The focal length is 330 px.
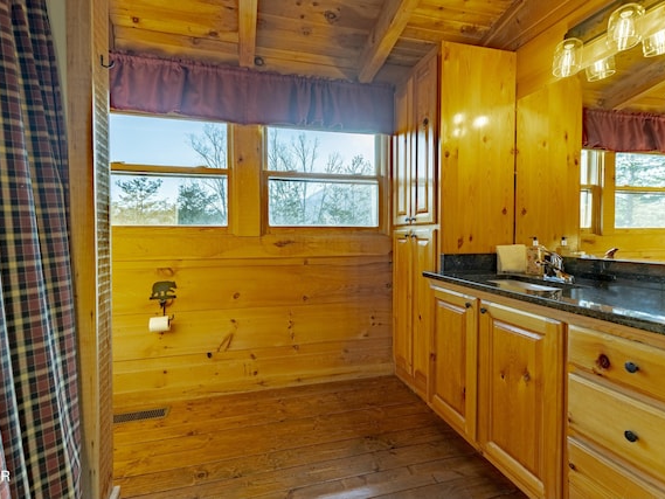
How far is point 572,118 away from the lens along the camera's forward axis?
182 centimetres

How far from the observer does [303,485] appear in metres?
1.48

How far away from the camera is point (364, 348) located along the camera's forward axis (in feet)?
8.59

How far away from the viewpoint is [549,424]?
46.7 inches

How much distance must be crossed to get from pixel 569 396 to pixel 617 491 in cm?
26

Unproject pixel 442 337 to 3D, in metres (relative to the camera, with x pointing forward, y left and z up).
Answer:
(1.85, -0.61, -0.49)

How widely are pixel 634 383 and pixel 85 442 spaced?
65.8 inches

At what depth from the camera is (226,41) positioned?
7.13 feet

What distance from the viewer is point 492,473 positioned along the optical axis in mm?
1548

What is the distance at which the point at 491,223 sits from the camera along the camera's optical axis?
6.63ft

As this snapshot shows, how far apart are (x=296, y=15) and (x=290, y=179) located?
1022 mm

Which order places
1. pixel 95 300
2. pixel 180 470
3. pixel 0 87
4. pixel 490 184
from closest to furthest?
pixel 0 87
pixel 95 300
pixel 180 470
pixel 490 184

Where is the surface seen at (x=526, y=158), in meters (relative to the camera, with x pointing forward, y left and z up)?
(2.03, -1.18, 0.55)

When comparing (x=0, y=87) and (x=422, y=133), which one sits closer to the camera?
(x=0, y=87)

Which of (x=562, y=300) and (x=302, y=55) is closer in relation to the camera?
(x=562, y=300)

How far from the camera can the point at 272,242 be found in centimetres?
242

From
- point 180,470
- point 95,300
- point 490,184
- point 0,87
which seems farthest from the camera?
point 490,184

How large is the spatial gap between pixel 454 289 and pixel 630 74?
132cm

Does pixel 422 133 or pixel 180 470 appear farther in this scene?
pixel 422 133

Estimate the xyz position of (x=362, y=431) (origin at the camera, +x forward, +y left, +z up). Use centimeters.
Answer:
(188, -17, -103)

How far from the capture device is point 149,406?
7.21 feet

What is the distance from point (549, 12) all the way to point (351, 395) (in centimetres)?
256

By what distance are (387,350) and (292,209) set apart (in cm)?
134
